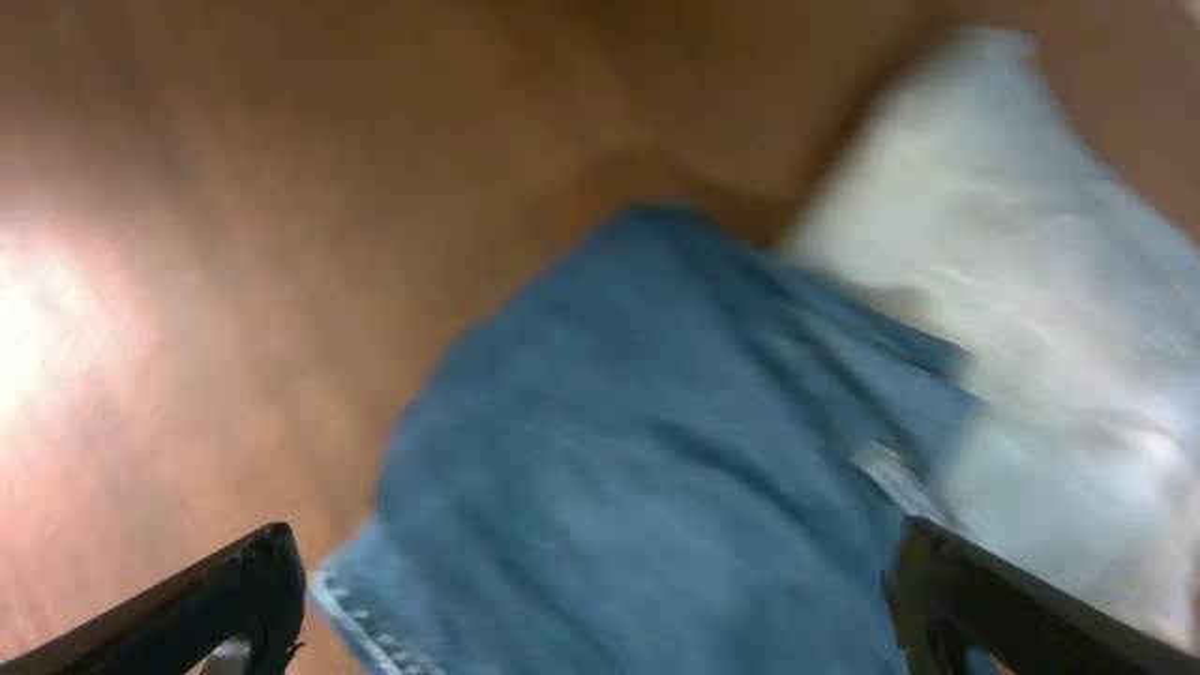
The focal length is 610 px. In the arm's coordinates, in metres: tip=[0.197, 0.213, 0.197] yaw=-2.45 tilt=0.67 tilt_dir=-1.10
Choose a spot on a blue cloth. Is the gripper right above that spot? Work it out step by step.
Blue cloth: pixel (634, 525)
Going straight down, the gripper lands at: (534, 493)
Error right in the picture ≈ 0.041 m
Error up in the picture ≈ -0.013 m
Picture right, in the arm's axes = (cos(yaw), sin(yaw)) = (cos(-2.45), sin(-2.45)) = (-0.770, -0.638)
Picture up, in the arm's axes = (-sin(yaw), cos(yaw)) = (0.638, -0.770)
Move = error right * picture right + error up * picture up = 0.041 * (-0.770, -0.638) + (-0.013) * (0.638, -0.770) = (-0.040, -0.016) m
New position = tip + move = (0.197, 0.213) + (-0.040, -0.016) = (0.157, 0.197) m
Length of the move = sqrt((-0.040)^2 + (-0.016)^2) = 0.043 m
Lined up (within 0.02 m)? 0.043 >= 0.02, so no
